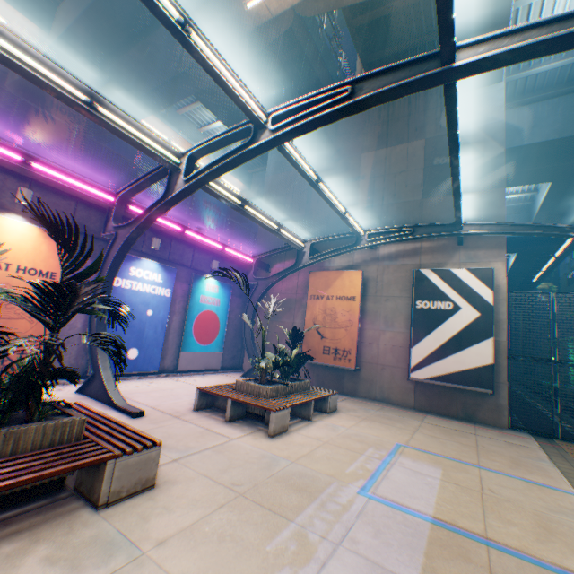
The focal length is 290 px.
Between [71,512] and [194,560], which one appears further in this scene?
[71,512]

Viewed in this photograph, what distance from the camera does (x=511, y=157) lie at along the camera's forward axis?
50.6 ft

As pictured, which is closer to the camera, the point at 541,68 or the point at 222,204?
the point at 541,68

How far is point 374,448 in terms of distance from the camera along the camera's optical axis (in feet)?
21.5

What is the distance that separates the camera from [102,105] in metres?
6.24

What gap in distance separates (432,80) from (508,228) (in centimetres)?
740

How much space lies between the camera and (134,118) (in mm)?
15836

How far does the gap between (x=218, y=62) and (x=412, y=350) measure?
35.3 feet

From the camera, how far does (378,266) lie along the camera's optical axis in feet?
44.0

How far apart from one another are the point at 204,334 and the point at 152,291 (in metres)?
3.48

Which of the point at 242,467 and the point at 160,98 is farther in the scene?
the point at 160,98

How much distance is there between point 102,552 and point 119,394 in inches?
211

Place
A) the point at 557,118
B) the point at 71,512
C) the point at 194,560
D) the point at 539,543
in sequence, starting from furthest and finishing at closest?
the point at 557,118, the point at 539,543, the point at 71,512, the point at 194,560

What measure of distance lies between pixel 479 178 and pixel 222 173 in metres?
10.9

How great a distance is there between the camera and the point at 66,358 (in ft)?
29.9

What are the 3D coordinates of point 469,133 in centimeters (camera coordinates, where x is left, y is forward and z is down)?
(-793, 1247, -668)

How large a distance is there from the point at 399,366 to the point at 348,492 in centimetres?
846

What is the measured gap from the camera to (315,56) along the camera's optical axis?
14367 mm

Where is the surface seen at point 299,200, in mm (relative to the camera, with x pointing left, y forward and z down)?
(-699, 16578, -4999)

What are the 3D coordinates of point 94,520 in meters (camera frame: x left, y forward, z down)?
(2.20, 3.28, 2.67)

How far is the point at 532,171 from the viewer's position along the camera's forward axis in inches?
607

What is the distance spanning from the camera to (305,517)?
12.4 ft

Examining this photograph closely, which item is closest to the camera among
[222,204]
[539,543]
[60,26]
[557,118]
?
[539,543]
